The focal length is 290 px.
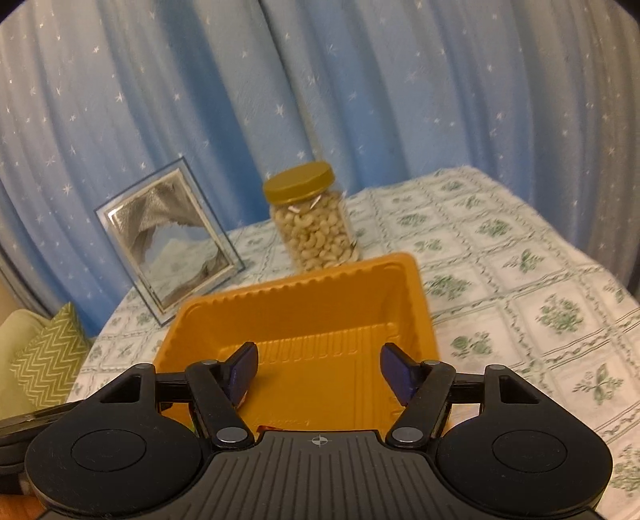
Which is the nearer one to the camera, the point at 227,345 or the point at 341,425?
the point at 341,425

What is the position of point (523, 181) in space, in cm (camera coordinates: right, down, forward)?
(56.4, -26.2, 65.0)

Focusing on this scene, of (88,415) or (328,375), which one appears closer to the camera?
(88,415)

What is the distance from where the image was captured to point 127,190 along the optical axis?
0.385 m

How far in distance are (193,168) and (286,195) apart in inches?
16.62

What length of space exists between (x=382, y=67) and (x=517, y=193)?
49.7cm

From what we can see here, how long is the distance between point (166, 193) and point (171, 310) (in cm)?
18.5

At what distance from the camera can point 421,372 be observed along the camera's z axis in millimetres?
94

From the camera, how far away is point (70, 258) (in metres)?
0.823

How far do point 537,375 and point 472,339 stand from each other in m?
0.074

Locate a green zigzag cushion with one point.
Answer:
(48, 360)

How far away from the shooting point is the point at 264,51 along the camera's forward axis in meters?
0.453

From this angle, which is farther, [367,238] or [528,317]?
[367,238]

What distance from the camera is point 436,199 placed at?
48.2 cm

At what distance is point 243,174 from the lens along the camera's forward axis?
0.669m

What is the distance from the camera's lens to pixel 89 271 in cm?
87.0

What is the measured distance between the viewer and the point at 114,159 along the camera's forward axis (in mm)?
606

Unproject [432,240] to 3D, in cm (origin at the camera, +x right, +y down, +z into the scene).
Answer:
(15.7, -5.1, 39.1)
